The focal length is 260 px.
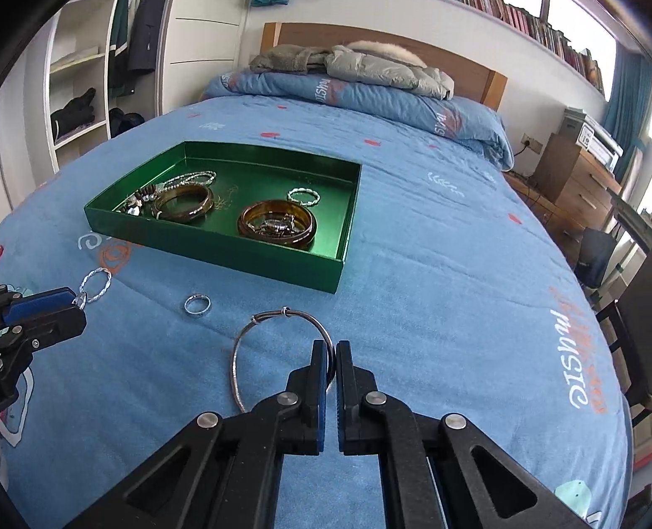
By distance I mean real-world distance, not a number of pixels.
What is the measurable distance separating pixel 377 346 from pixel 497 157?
1230 mm

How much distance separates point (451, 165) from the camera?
624mm

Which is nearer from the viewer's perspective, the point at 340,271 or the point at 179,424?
the point at 179,424

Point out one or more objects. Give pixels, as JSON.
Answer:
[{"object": "thin wire bangle", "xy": [258, 329]}]

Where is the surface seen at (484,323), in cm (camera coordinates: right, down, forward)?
(15.0, 5.4, 20.7)

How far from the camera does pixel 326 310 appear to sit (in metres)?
0.191

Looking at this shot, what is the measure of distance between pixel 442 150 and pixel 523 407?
2.685ft

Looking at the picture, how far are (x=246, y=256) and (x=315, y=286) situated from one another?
0.059 meters

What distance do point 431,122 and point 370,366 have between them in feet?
3.708

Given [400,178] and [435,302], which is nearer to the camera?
[435,302]

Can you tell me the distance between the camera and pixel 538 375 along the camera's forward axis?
167mm

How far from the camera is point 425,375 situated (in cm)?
16.0

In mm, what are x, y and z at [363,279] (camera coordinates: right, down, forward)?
(33, 13, 221)

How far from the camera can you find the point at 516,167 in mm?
1317

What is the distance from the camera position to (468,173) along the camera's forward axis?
2.056 ft

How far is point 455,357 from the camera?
0.175m

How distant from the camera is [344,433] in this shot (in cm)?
6.4
